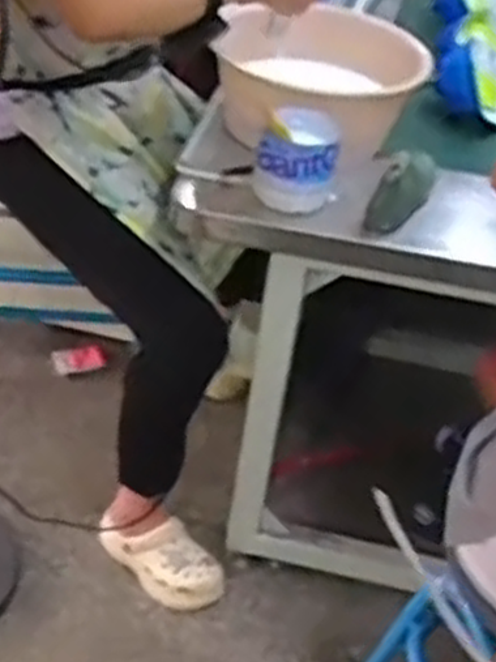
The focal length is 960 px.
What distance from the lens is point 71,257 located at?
145.7cm

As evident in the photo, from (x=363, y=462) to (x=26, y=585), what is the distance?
712mm

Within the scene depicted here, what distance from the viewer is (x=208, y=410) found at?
2.169m

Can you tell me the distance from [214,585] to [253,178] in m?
0.699

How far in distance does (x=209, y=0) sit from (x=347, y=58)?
31.4cm

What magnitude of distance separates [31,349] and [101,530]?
2.351 ft

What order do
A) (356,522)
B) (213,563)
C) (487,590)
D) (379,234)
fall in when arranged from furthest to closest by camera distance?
(356,522), (213,563), (379,234), (487,590)

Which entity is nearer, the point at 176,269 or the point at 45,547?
the point at 176,269

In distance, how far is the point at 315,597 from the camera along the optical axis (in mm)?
1694

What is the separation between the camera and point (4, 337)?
2.278 m

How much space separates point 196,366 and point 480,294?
0.431 metres

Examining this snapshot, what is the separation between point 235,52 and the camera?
155.1cm

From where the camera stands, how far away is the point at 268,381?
1.507m

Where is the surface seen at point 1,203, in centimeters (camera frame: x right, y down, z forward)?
(-37.1, -18.9, 147.1)

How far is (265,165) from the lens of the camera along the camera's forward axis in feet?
4.279

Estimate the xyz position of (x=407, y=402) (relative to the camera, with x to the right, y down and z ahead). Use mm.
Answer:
(341, 157, 2084)

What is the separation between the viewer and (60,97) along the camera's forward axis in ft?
4.519

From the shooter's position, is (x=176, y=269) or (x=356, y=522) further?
(x=356, y=522)

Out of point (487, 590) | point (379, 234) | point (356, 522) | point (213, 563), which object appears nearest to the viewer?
point (487, 590)

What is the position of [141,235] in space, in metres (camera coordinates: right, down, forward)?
(-0.152, -0.132, 1.393)

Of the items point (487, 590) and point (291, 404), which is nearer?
point (487, 590)

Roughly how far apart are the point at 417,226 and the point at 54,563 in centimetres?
84.2

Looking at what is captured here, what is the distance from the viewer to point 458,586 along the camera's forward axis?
1.075 m
